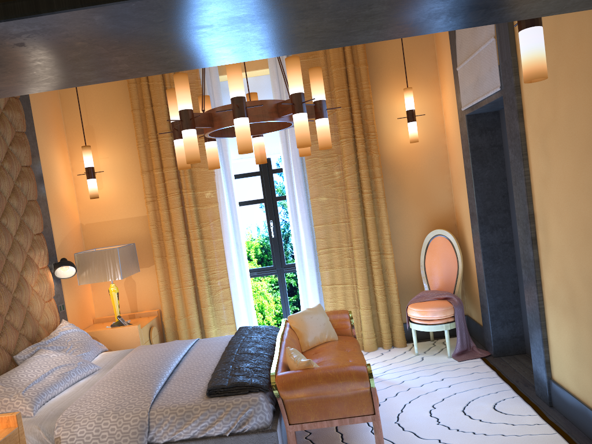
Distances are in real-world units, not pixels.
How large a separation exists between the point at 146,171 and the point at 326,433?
10.2 feet

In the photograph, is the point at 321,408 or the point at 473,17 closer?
the point at 473,17

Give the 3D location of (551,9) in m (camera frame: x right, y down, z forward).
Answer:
(0.77, -0.67, 1.54)

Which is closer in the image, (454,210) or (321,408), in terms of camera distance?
(321,408)

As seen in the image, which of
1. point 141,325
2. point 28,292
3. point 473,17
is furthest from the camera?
point 141,325

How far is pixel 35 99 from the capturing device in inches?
191

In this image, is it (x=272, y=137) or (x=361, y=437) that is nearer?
(x=361, y=437)

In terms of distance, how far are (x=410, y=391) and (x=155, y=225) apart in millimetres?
2924

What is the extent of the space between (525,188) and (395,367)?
2049 mm

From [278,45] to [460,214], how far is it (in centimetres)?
401

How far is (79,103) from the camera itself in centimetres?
513

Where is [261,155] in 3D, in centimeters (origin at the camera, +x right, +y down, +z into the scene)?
(-26, -58, 387)

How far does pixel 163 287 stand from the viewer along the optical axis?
5.25 meters

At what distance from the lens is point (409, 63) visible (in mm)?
5208

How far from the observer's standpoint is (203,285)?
520 cm

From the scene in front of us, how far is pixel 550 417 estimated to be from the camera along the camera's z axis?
3.37 meters

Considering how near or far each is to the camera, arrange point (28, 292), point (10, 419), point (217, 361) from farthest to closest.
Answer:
point (28, 292) → point (217, 361) → point (10, 419)

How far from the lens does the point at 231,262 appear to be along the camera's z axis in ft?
17.2

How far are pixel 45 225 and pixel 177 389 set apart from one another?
226cm

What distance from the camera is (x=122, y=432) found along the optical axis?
9.75 feet

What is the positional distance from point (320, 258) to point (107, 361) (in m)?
2.21

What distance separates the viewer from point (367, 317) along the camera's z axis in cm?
517

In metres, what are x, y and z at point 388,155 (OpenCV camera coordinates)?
(0.95, -0.80, 5.28)
